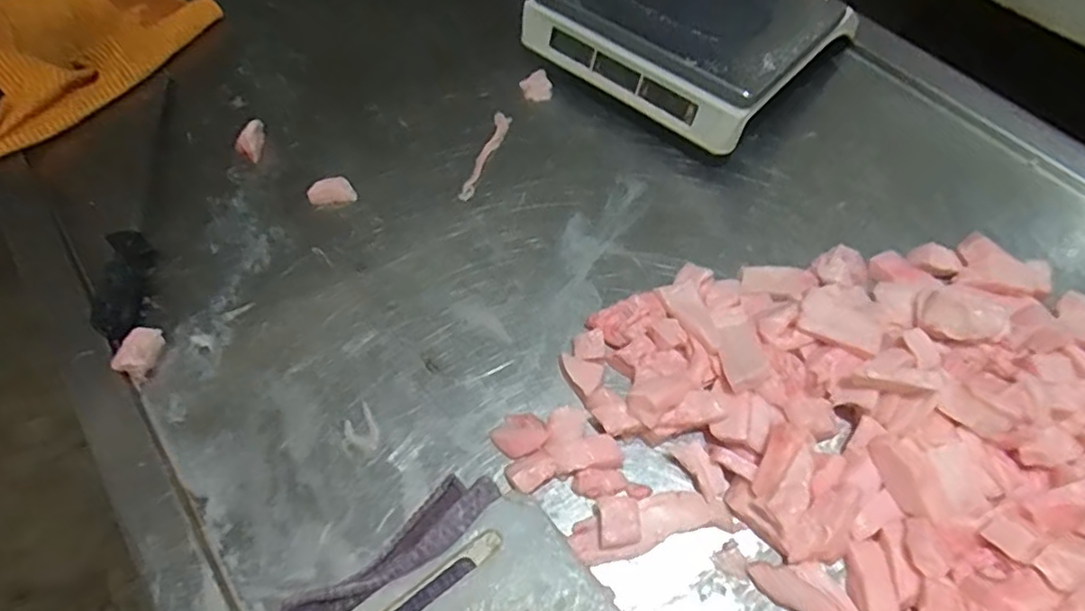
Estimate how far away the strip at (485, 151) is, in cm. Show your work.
Endpoints: (504, 114), (465, 201)
Actual size ≈ 11.6 cm
Size in the image = √((504 − 465)² + (201 − 114)²) = 95 px
Focal length ≈ 640 px
Depth = focal length × actual size / size in the image = 640 × 11.6 / 95 = 78.1 cm
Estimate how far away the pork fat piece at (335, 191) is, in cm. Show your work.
Endpoints: (306, 196), (354, 188)
Actual size ≈ 5.7 cm
Size in the image = √((354 − 306)² + (196 − 188)²) = 49 px
Depth = focal length × actual size / size in the image = 640 × 5.7 / 49 = 74.4 cm
